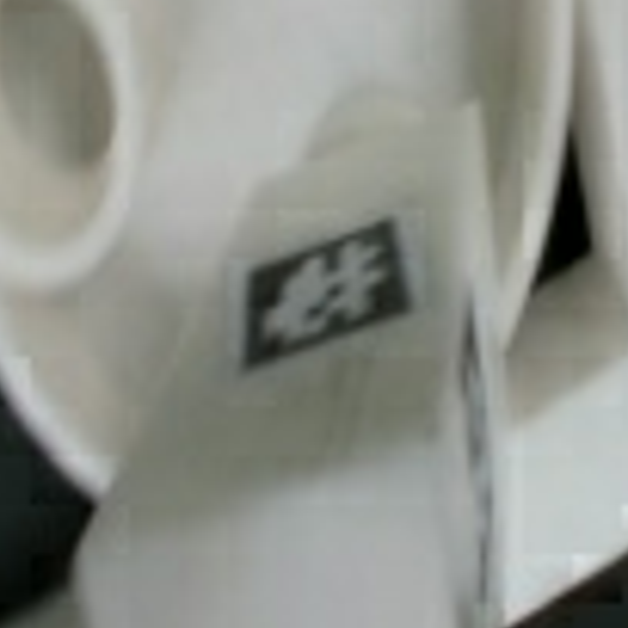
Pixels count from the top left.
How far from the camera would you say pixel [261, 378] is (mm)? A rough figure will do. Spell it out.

one hundred eleven millimetres

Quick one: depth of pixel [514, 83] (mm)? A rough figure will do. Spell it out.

one hundred sixty-four millimetres

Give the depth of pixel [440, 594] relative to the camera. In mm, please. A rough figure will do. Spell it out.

ninety-eight millimetres

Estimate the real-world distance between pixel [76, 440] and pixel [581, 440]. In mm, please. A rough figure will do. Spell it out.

eighty-five millimetres

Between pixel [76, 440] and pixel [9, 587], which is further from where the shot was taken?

pixel [9, 587]

